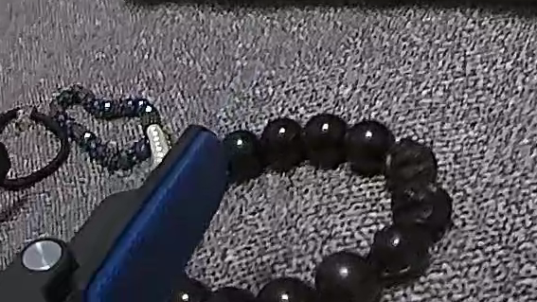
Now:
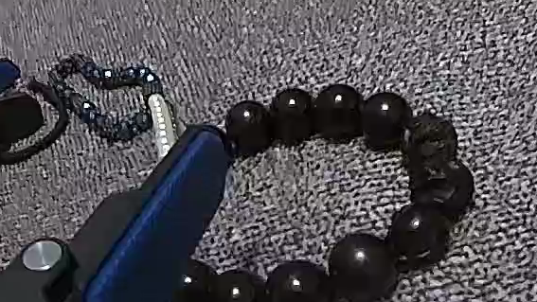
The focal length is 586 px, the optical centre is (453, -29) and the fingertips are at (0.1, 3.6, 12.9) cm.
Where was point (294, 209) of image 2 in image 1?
[284, 231]
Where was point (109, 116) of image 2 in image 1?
[109, 146]
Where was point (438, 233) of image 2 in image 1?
[419, 250]
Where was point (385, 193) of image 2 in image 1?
[369, 215]
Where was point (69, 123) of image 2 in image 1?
[71, 152]
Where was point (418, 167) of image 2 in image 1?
[399, 189]
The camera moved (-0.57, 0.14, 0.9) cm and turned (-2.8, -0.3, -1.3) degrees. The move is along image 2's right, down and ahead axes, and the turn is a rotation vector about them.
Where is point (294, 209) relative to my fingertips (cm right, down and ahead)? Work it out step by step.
Same point in image 1: (284, 231)
Lens distortion: too large to triangulate
Depth by eye: about 13.6 cm
Right of the camera: about -4.1 cm
Down from the camera: about 6.1 cm
Offset = (right, down, depth) - fingertips = (-4.1, 6.1, 13.6) - (0.1, 3.6, 12.9) = (-4.2, 2.5, 0.7) cm
Between the fingers? no
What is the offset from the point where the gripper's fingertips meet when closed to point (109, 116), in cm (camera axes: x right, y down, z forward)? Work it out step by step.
Same point in image 1: (109, 146)
Lens distortion: too large to triangulate
Depth by eye: about 18.6 cm
Right of the camera: about -12.8 cm
Down from the camera: about 5.4 cm
Offset = (right, down, depth) - fingertips = (-12.8, 5.4, 18.6) - (0.1, 3.6, 12.9) = (-12.9, 1.8, 5.7) cm
Between the fingers? no
